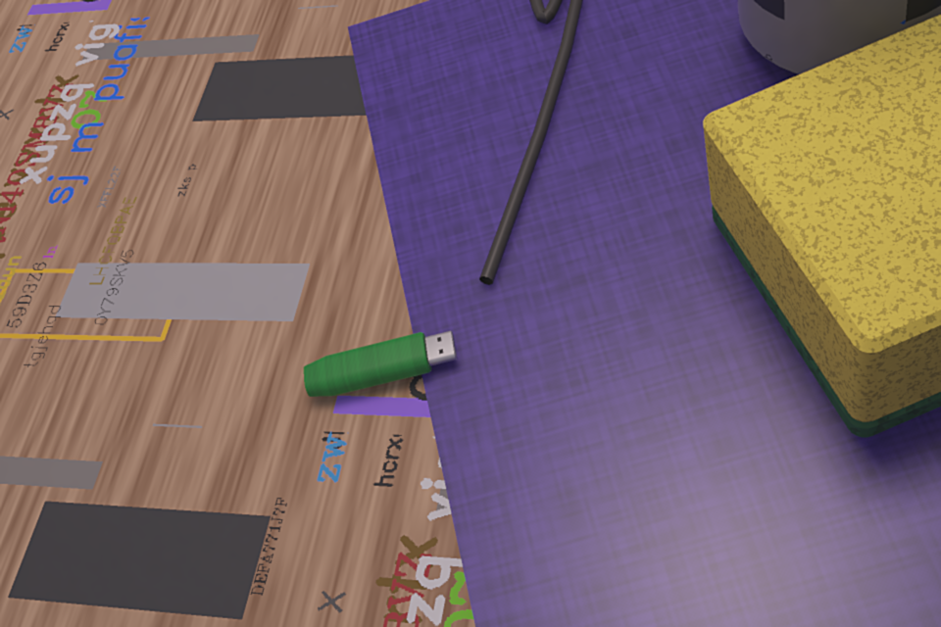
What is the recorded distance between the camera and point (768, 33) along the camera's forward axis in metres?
0.312

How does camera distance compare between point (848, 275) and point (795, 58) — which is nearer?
point (848, 275)

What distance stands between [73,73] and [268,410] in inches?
6.38

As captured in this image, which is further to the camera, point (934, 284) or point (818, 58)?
point (818, 58)

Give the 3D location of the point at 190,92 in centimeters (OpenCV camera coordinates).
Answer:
(-8.8, -7.0, 37.7)

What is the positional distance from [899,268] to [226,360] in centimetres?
16.8

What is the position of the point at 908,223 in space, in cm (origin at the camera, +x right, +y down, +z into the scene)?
(8.9, -1.8, 24.3)

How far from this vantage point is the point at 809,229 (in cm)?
24.8

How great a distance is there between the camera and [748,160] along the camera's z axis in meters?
0.262

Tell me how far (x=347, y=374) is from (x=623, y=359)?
0.221 feet

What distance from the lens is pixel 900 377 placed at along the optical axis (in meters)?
0.242

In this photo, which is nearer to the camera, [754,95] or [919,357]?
[919,357]

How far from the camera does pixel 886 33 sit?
0.969ft

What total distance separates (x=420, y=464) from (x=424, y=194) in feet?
0.272

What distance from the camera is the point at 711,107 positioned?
32.3 cm

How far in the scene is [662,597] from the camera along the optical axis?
0.250m

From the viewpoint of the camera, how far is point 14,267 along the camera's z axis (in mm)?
351
